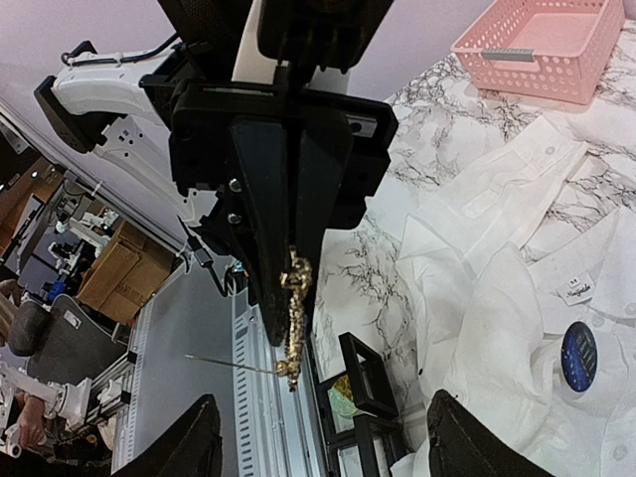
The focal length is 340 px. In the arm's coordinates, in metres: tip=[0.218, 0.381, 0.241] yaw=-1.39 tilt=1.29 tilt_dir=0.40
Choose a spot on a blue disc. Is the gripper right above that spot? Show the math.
Blue disc: at (579, 353)
Spot straight below the gripper: (484, 449)
Gap right in the picture ≈ 0.090 m
Gap up in the picture ≈ 0.028 m
Picture right, in the arm's axes = (cos(yaw), sin(yaw)) = (cos(-1.39), sin(-1.39)) = (0.180, -0.984)
Picture up, in the arm's axes = (-sin(yaw), cos(yaw)) = (0.984, 0.180)
Move = gap right * picture right + gap up * picture up = 0.090 * (0.180, -0.984) + 0.028 * (0.984, 0.180) = (0.044, -0.084) m
Goal = tip + move = (0.218, 0.381) + (0.044, -0.084) = (0.262, 0.297) m
Length of the move = sqrt(0.044^2 + (-0.084)^2) = 0.095 m
Lined up (within 0.02 m)? 0.095 >= 0.02, so no
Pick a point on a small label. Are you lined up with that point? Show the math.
Small label: at (574, 292)
Spot straight below the gripper: (484, 449)
Gap right in the picture ≈ 0.115 m
Gap up in the picture ≈ 0.097 m
Picture right, in the arm's axes = (cos(yaw), sin(yaw)) = (cos(-1.39), sin(-1.39)) = (0.180, -0.984)
Picture up, in the arm's axes = (-sin(yaw), cos(yaw)) = (0.984, 0.180)
Move = gap right * picture right + gap up * picture up = 0.115 * (0.180, -0.984) + 0.097 * (0.984, 0.180) = (0.116, -0.096) m
Goal = tip + move = (0.218, 0.381) + (0.116, -0.096) = (0.334, 0.285) m
Length of the move = sqrt(0.116^2 + (-0.096)^2) = 0.151 m
Lined up (within 0.02 m)? 0.151 >= 0.02, so no
